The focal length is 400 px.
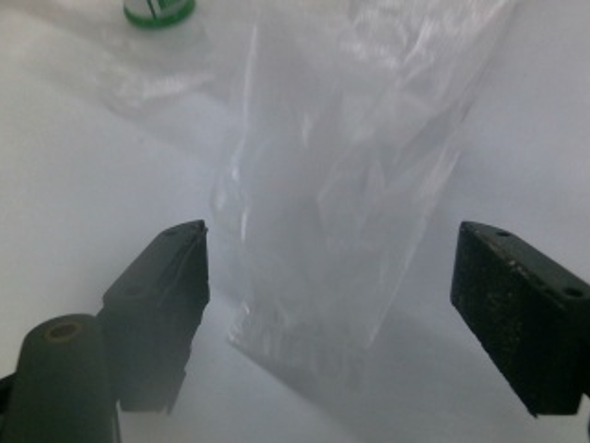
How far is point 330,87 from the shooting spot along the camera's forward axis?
0.18 metres

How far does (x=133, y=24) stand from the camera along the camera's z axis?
0.21 metres

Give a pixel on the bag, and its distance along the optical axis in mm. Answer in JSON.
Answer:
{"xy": [338, 213], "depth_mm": 153}

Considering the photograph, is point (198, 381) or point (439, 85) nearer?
point (198, 381)

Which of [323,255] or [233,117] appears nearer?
[323,255]

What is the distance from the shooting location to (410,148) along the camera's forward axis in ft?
0.55

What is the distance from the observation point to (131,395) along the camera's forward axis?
0.219 feet

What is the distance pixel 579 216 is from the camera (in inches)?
5.81

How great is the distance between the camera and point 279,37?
201 millimetres

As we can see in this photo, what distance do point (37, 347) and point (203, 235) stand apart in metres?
0.04

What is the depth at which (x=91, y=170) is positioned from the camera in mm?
171

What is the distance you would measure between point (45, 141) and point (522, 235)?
20.4 cm

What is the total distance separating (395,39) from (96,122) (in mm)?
146

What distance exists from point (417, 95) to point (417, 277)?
0.283ft

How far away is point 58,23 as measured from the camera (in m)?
0.22

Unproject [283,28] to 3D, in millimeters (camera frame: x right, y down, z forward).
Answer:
(-6, -99, 204)

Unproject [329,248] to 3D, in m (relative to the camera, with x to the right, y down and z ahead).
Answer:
(0.013, 0.010, 0.148)

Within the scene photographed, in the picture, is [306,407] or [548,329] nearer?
[548,329]
